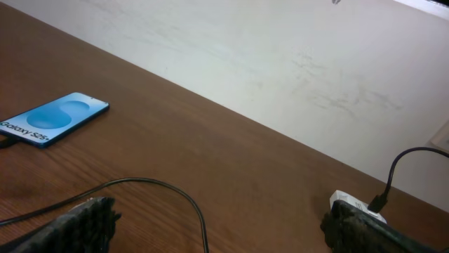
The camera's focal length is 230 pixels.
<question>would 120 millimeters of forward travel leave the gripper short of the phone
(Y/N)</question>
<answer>Y</answer>
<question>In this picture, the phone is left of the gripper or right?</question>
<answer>left</answer>
